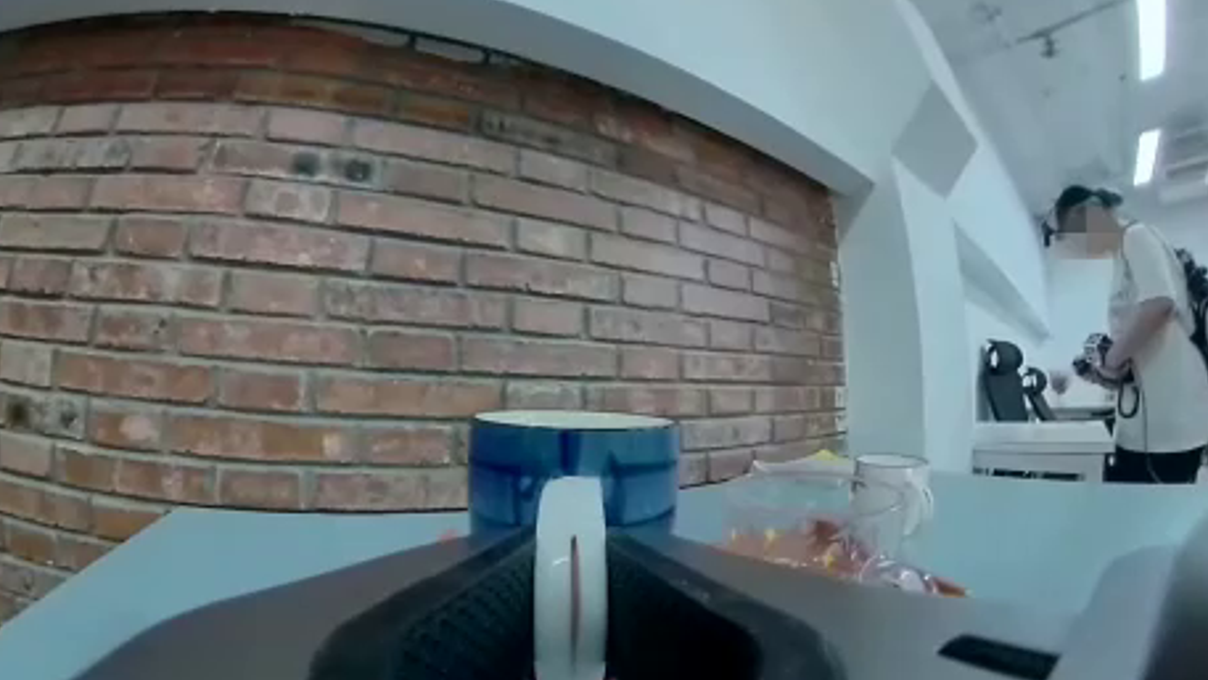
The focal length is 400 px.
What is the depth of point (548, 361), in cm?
55.2
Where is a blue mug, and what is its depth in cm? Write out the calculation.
Location: (519, 451)
Endpoints: (471, 470), (678, 470)
Size in pixels = 678 − 471 = 207 px
True size ≈ 6.7 cm
Depth = focal length × true size / size in pixels = 400 × 6.7 / 207 = 12.9 cm
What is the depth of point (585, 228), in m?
0.597
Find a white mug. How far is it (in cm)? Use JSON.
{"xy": [878, 469], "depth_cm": 31.9}
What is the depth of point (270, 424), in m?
0.404
